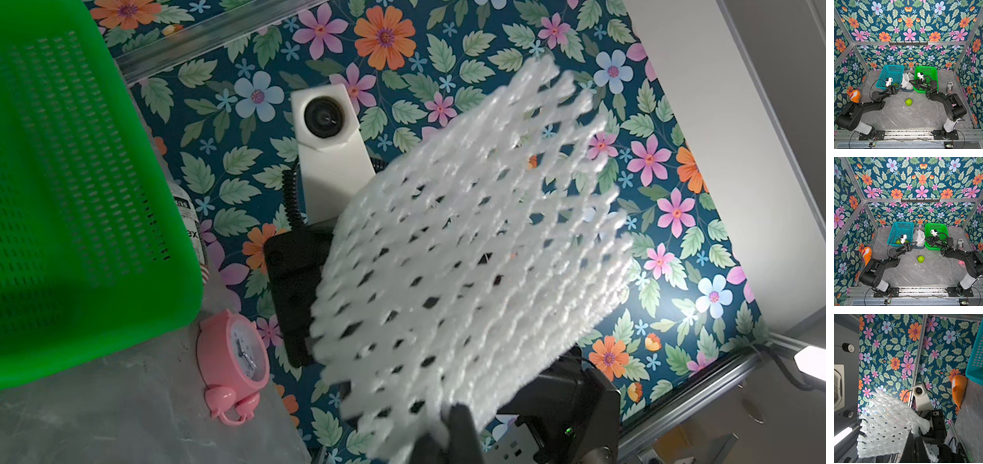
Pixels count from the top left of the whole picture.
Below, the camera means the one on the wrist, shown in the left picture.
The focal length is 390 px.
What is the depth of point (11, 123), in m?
0.38
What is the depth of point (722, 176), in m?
0.90
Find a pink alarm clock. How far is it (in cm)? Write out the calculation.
Pixel: (233, 359)
Opposite edges: (200, 373), (268, 360)
Apparent size = sqrt((268 - 200)**2 + (373 - 360)**2) = 69 px
True size ~ 9.9 cm
Depth = focal length * true size / apparent size = 390 * 9.9 / 69 = 56.0 cm
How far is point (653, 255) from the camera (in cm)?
85.5
